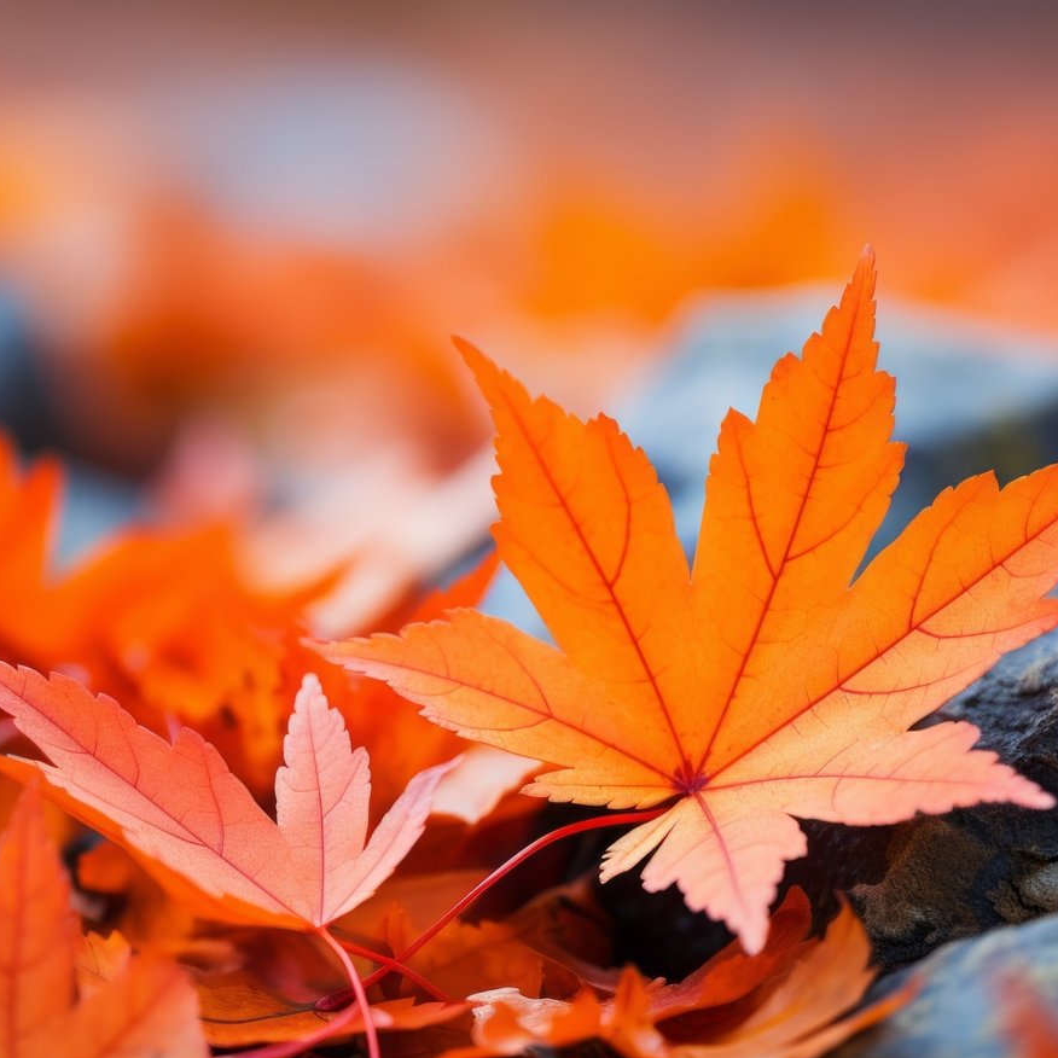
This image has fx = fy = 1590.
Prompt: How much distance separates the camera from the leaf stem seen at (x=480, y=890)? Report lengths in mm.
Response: 131 mm

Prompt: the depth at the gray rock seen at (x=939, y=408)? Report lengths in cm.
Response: 20.7 cm

